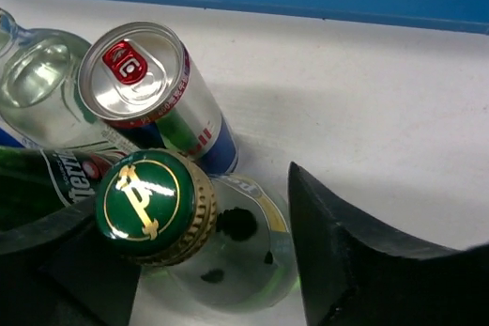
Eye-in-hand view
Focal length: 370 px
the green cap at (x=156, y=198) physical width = 2.8 cm
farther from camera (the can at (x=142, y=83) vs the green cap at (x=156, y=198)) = the can
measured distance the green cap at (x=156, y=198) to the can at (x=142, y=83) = 9.1 cm
